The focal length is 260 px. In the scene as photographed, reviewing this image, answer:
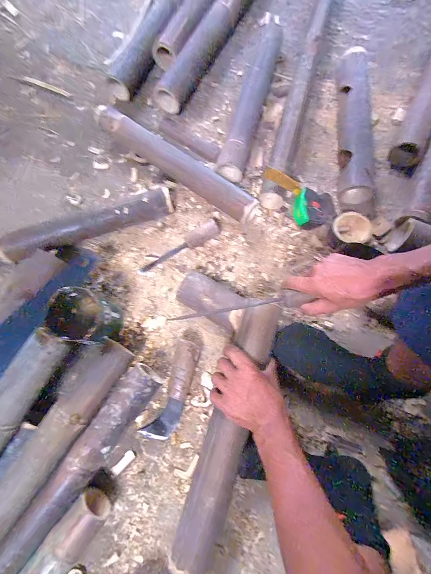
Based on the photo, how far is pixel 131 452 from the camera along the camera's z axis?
496mm

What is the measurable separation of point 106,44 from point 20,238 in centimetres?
68.8

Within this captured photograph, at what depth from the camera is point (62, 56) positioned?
780 millimetres

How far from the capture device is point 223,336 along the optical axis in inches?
21.81

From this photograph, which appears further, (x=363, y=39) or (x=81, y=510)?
(x=363, y=39)

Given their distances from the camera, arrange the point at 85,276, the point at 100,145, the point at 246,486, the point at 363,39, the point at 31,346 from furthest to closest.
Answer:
the point at 363,39
the point at 100,145
the point at 85,276
the point at 246,486
the point at 31,346

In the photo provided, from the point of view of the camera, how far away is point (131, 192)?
65.6 cm

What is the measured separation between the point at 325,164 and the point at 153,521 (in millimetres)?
865

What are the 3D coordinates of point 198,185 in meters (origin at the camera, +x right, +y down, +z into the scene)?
(-0.041, -0.243, 0.617)

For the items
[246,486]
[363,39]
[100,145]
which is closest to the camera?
[246,486]

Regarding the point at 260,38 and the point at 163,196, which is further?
the point at 260,38

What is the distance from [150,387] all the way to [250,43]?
0.93 m

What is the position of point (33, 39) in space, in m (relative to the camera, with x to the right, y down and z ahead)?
(-0.557, -0.757, 0.788)

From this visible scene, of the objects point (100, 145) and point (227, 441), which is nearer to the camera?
point (227, 441)

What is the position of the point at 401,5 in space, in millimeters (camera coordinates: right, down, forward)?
(576, -873, 801)

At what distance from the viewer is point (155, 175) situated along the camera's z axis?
26.24 inches

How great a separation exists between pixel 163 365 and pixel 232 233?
0.34 m

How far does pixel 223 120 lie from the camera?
721 millimetres

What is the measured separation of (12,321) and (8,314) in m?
0.02

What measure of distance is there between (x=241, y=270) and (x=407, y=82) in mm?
722

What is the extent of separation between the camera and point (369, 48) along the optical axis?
75.4 centimetres

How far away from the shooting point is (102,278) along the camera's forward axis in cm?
58.9

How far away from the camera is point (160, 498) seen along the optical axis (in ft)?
1.56
